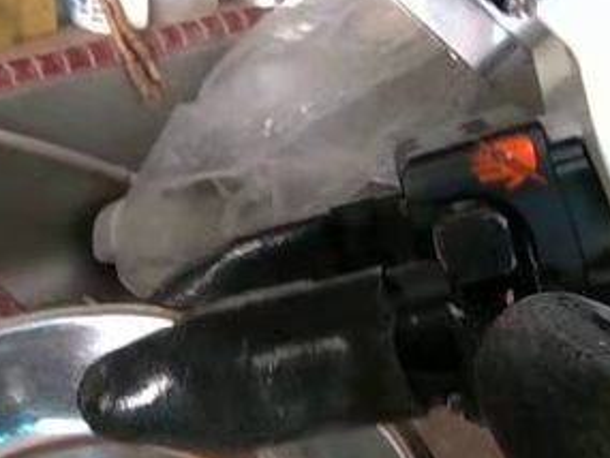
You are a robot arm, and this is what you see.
From where the picture was taken, pixel (608, 362) is about three inches away.
Of pixel (427, 373) and pixel (56, 69), the more distant from the viewpoint is pixel (56, 69).
Pixel (50, 358) sits nine inches from the camera.
Weighing pixel (501, 371) against pixel (414, 444) for camera distance, the nearer is pixel (501, 371).
The estimated depth of pixel (566, 326) from the camera is four inches.
Pixel (566, 326) and pixel (427, 373) sit about three inches from each other.
The actual distance between pixel (56, 69) and pixel (501, 371) is close to nineteen inches.
